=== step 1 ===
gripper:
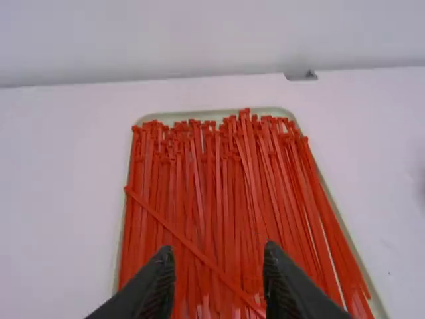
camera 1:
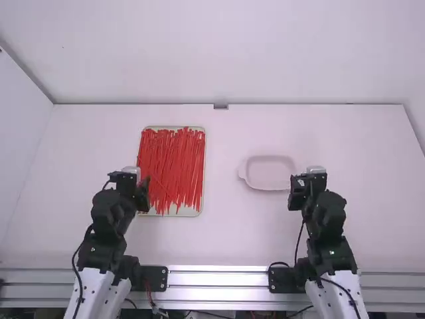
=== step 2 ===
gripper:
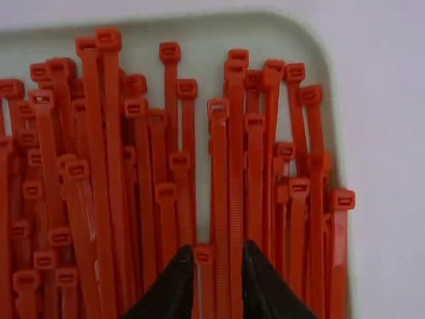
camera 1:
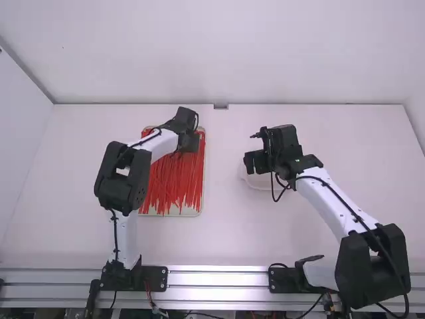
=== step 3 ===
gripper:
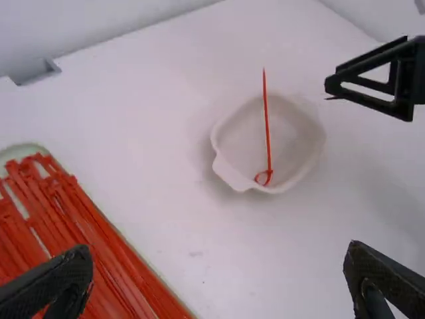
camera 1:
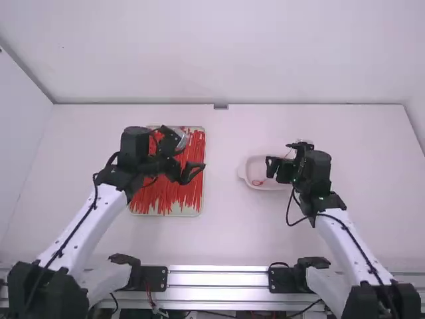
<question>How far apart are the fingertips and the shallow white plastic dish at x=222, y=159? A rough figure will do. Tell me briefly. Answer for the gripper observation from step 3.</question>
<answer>Around 25 cm to the shallow white plastic dish at x=222, y=159.</answer>
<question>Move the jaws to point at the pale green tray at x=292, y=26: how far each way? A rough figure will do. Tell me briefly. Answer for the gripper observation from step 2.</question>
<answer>You'd go 3 cm right and 8 cm up.</answer>
